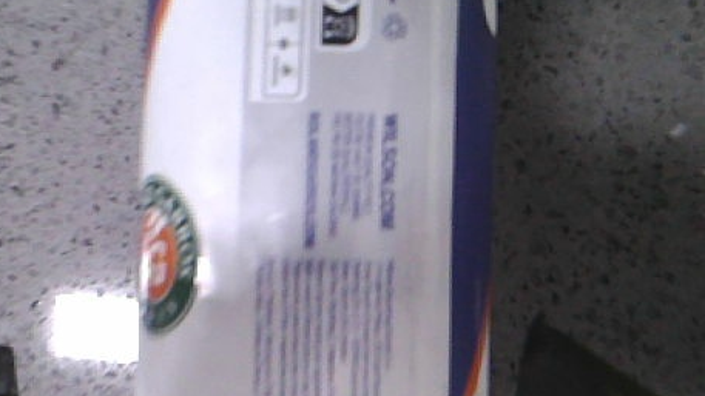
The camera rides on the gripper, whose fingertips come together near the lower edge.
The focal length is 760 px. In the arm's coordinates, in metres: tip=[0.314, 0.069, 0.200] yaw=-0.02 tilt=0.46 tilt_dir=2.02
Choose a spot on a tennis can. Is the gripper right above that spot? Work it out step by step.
Tennis can: at (315, 204)
Going straight down, the gripper lands at: (275, 394)
Error right in the image ≈ 0.007 m
Error up in the image ≈ 0.029 m
Image right, in the arm's axes = (cos(yaw), sin(yaw)) = (cos(-0.02), sin(-0.02)) = (1.000, -0.020)
Image up, in the arm's axes = (-sin(yaw), cos(yaw)) = (0.020, 1.000)
Move = error right * image right + error up * image up = 0.007 * (1.000, -0.020) + 0.029 * (0.020, 1.000) = (0.008, 0.029) m
Goal = tip + move = (0.314, 0.069) + (0.008, 0.029) = (0.322, 0.098) m
Length of the move = sqrt(0.008^2 + 0.029^2) = 0.030 m
Lined up (within 0.02 m)? 0.030 >= 0.02, so no
